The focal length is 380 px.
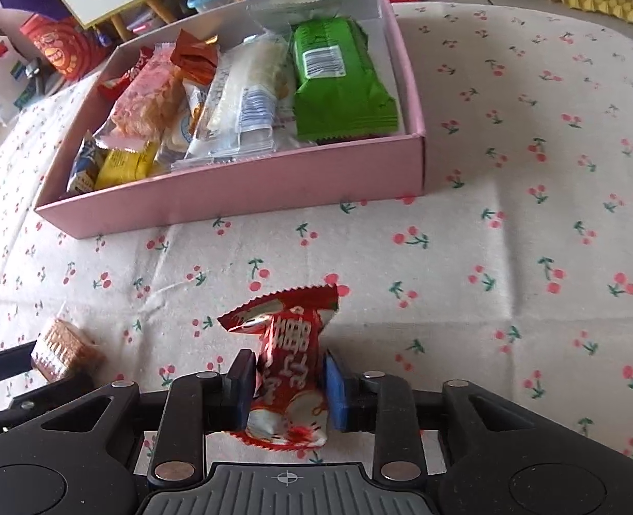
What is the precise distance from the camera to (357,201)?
0.20 metres

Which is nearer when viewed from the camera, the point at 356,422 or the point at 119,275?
the point at 356,422

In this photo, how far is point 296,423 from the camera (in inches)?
4.58

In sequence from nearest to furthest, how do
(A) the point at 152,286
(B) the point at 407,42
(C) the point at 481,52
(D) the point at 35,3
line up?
(A) the point at 152,286
(C) the point at 481,52
(B) the point at 407,42
(D) the point at 35,3

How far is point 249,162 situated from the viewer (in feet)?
0.58

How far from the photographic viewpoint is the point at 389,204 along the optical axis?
0.655 ft

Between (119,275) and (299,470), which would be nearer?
(299,470)

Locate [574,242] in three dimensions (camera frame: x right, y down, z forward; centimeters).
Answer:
(13.0, -0.8, 16.3)

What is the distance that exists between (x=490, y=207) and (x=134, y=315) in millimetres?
205

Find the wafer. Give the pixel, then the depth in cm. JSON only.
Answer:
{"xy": [63, 348], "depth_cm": 18.2}

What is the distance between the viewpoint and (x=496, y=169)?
0.19 metres

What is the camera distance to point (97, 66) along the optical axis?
3.794ft

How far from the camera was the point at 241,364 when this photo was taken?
0.376ft

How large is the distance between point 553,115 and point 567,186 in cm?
5.7

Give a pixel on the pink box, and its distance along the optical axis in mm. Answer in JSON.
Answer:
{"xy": [236, 191], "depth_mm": 197}

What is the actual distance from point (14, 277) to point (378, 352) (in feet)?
1.00

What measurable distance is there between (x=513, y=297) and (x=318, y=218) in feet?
0.35

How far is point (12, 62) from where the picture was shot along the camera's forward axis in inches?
44.70

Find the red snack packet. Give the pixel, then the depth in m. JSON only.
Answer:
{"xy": [287, 363], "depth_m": 0.121}

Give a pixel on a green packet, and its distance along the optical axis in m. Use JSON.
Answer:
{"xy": [336, 79], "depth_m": 0.190}

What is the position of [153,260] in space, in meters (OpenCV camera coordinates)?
(-0.100, 0.001, 0.222)
